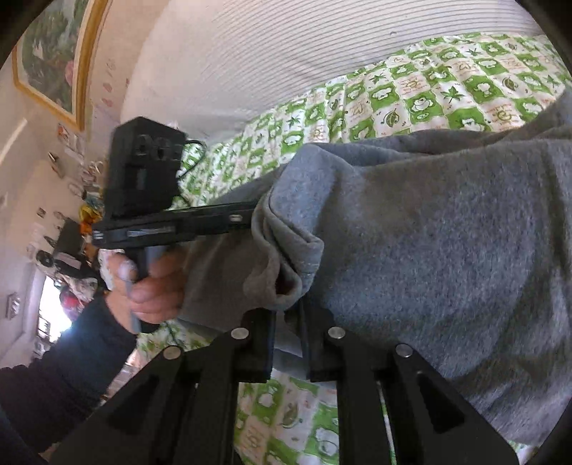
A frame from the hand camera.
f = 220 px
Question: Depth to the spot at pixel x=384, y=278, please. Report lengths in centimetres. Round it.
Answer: Approximately 10cm.

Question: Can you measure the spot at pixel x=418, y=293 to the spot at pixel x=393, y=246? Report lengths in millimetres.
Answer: Approximately 27mm.

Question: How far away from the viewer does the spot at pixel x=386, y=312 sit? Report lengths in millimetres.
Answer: Approximately 97mm.

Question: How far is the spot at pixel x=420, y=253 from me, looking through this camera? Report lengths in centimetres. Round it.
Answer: Approximately 9cm.

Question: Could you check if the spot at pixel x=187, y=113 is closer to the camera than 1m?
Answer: Yep.

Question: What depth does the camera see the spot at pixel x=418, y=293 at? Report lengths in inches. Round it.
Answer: Approximately 4in.

